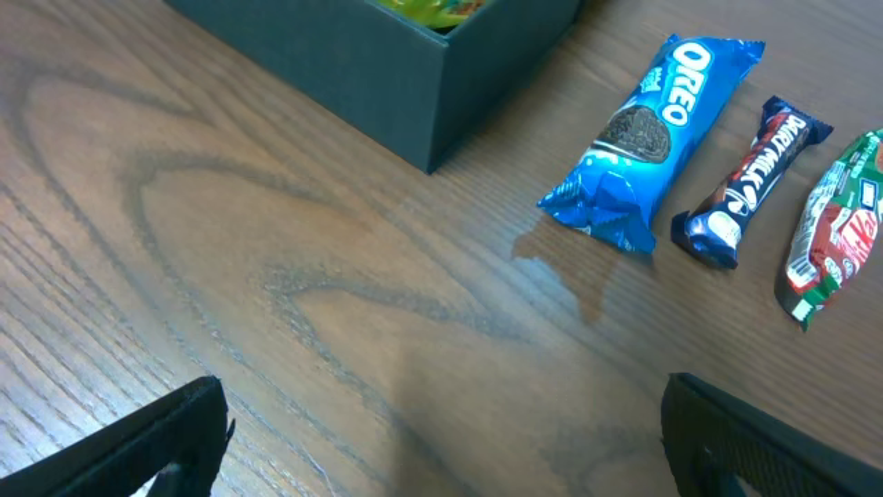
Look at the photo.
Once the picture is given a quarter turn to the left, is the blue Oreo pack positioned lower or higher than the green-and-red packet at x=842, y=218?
lower

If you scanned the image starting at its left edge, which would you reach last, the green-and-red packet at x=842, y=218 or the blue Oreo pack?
the green-and-red packet

